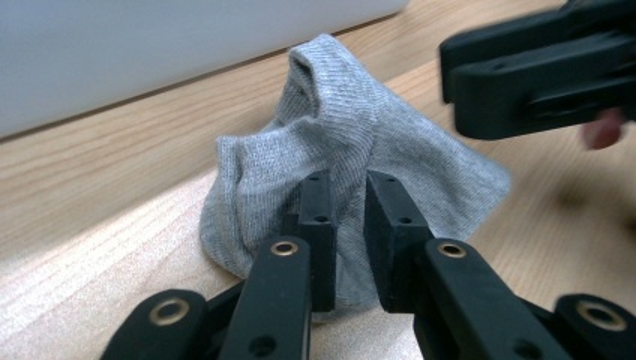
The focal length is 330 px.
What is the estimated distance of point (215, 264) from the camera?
0.098 metres

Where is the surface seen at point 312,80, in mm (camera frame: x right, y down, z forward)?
(-2, -29, 96)

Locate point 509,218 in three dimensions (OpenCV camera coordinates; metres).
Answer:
(0.088, 0.017, 0.149)

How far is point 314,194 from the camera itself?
0.280 feet

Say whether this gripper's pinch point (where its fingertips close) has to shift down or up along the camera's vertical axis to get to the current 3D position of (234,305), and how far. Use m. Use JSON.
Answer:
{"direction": "down", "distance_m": 0.019}

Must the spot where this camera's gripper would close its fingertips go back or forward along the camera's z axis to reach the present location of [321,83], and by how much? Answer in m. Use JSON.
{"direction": "back", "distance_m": 0.020}

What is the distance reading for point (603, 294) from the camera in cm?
13.9

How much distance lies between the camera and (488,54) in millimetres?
107

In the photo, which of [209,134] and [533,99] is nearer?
[533,99]

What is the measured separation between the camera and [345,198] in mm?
103

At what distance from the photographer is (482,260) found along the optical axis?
65mm

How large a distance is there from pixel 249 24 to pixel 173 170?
0.071 meters

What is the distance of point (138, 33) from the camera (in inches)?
4.30

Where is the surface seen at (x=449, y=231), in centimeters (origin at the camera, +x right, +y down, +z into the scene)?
(4.2, 1.6, 10.4)

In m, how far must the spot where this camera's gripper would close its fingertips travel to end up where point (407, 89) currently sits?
0.102

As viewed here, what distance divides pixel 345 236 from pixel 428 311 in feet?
0.126

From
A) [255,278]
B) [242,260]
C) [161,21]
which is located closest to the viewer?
[255,278]

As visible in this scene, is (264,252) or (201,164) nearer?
(264,252)

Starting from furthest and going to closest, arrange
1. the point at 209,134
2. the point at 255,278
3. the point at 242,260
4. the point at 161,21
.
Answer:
1. the point at 209,134
2. the point at 161,21
3. the point at 242,260
4. the point at 255,278

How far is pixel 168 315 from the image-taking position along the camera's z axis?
5.6 centimetres

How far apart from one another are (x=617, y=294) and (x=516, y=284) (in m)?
0.052

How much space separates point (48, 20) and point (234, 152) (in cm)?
6.1

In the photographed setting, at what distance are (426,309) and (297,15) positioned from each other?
5.64 inches

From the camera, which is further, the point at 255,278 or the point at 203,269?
the point at 203,269

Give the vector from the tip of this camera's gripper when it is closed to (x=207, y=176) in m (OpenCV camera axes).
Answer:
(-0.051, -0.009, 0.008)

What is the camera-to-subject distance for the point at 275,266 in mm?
63

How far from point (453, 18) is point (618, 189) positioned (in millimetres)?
165
